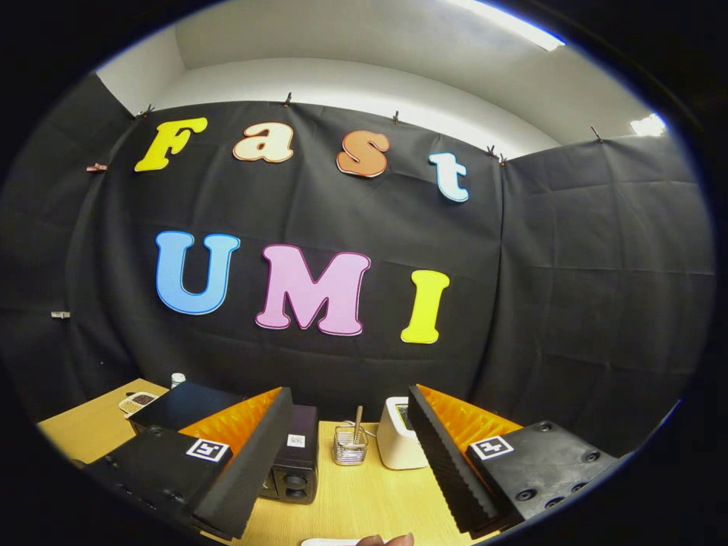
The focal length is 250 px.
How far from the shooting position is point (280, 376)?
28.87 inches

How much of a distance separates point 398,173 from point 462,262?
444 millimetres

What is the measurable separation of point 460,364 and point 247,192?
3.520ft

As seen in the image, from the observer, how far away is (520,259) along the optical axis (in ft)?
2.808

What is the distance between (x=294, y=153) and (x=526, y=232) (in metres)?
0.960

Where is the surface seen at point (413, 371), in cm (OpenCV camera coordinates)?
(18.6, 41.0, 83.0)

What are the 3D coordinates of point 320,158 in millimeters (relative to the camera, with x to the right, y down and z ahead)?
(-150, -460, 773)

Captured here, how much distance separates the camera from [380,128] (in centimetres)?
82.5

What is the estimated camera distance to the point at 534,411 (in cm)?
61.8

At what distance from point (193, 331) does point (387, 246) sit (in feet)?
2.458

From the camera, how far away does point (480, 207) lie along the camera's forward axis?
90.9cm

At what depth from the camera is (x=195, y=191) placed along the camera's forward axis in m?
0.670

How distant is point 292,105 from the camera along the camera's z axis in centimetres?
74.9

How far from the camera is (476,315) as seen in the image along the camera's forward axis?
2.903 ft

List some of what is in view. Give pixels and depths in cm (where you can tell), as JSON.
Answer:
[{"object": "small dish", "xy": [137, 402]}, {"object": "light wooden table", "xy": [355, 505]}, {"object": "white box-shaped appliance", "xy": [397, 442], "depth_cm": 41.8}, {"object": "black toaster oven", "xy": [297, 459]}, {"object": "white-capped bottle", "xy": [177, 379]}, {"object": "white plate", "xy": [320, 545]}]
